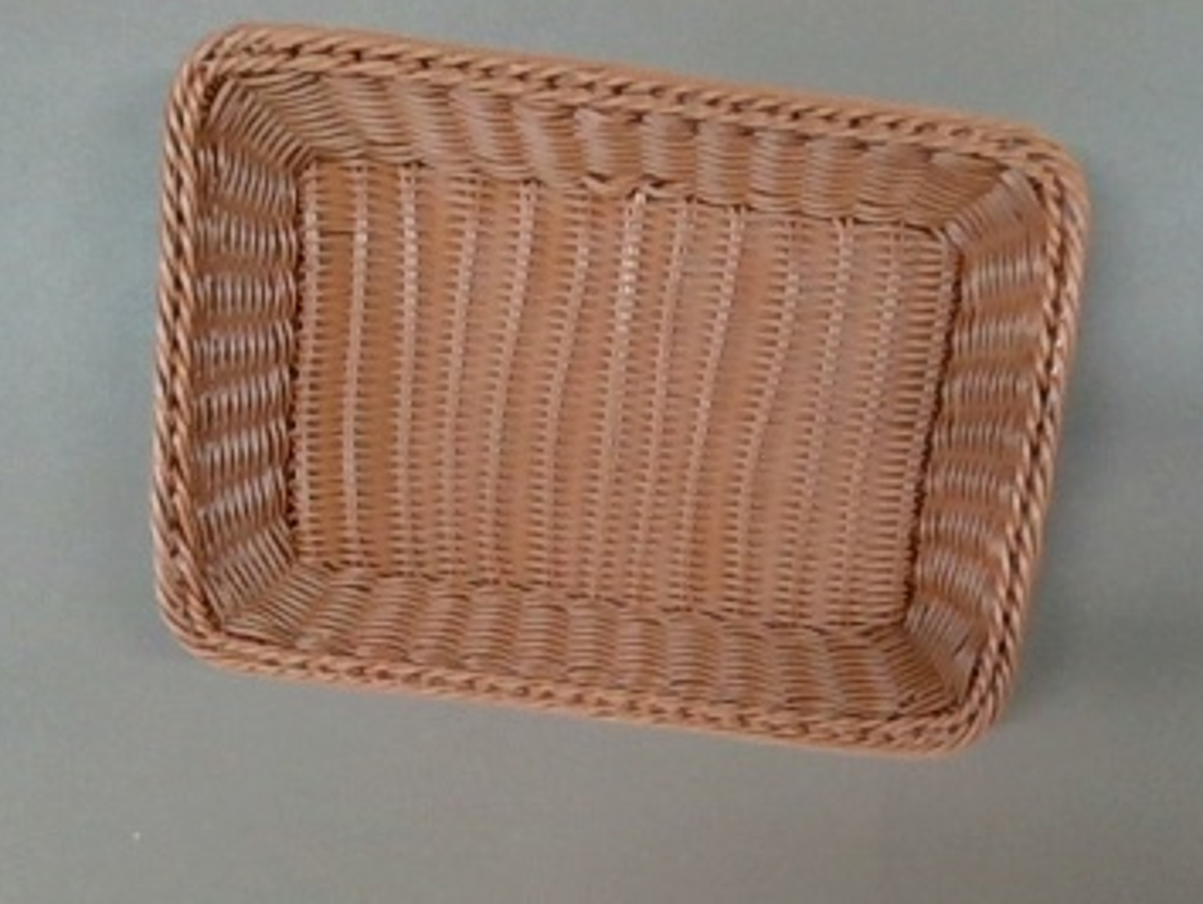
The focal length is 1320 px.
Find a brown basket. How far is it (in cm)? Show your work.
Location: (626, 392)
Endpoints: (161, 334), (1051, 448)
Apparent size = sqrt((1051 - 161)^2 + (448 - 334)^2) = 897 px
True size ≈ 34.4 cm
Distance = focal length * true size / apparent size = 1320 * 34.4 / 897 = 50.6 cm
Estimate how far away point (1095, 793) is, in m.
0.60
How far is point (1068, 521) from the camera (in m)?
0.58
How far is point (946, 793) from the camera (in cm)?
60.6
